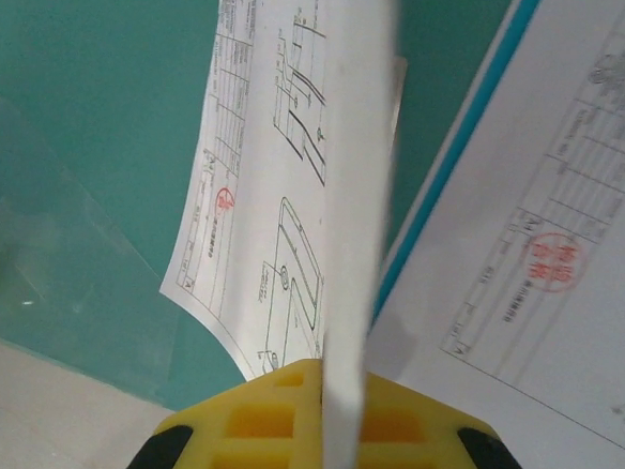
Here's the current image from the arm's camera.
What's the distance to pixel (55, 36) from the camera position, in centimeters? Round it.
Around 26 cm.
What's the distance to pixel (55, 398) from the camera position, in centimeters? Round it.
Around 27 cm.
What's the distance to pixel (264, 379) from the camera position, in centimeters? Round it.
Around 8 cm.
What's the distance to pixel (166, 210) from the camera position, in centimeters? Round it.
Around 24 cm.
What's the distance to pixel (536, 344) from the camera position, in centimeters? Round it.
Around 18 cm.
